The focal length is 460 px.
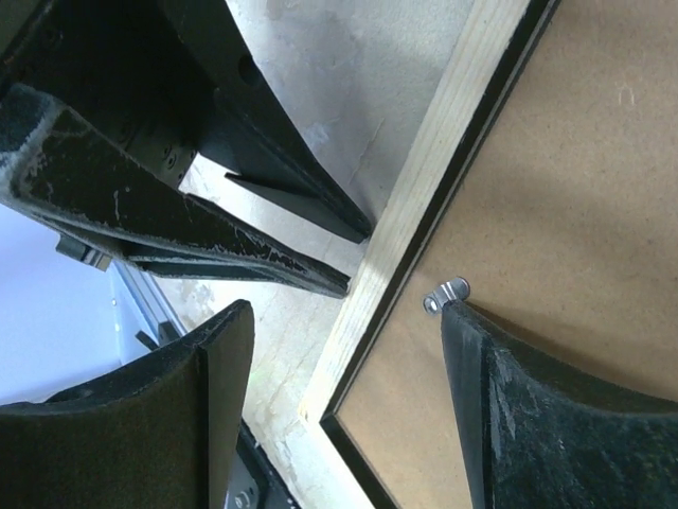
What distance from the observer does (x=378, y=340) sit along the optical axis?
0.615ft

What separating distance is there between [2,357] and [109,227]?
2.053ft

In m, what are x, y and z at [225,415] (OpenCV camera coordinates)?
(-0.028, 0.040, 0.114)

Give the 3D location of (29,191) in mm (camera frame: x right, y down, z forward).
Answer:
(-61, -12, 91)

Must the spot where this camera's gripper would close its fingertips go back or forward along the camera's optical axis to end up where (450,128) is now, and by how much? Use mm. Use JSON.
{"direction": "back", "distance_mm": 24}

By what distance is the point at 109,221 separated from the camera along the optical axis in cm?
11.1

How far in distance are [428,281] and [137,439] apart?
0.110 metres

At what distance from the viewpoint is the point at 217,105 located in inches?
5.39

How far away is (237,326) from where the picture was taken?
0.126 m

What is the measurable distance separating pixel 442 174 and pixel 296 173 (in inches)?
2.02

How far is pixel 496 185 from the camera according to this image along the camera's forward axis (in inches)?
5.10

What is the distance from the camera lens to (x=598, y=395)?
7.2 centimetres

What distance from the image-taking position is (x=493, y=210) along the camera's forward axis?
13.2 centimetres

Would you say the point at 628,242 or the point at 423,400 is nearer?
the point at 628,242

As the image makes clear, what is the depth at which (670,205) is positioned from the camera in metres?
0.098

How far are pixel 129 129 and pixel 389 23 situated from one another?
3.65 inches

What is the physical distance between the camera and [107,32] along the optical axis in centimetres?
11.4

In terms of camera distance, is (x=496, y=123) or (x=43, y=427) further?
(x=496, y=123)

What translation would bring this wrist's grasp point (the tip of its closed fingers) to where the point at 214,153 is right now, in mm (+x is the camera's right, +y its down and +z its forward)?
(-51, -57, 30)

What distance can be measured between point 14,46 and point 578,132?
4.87 inches

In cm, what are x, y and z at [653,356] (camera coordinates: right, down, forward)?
(7.6, 2.5, 10.7)

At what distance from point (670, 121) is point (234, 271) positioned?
0.143 m

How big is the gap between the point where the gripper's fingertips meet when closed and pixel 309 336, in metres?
0.107

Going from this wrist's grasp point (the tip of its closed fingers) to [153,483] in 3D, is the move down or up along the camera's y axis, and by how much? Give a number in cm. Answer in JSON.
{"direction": "down", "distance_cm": 1.9}

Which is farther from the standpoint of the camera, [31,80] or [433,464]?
[433,464]

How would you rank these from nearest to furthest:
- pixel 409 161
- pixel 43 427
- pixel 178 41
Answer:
1. pixel 43 427
2. pixel 178 41
3. pixel 409 161

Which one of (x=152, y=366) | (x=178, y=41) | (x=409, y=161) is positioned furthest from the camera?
(x=409, y=161)
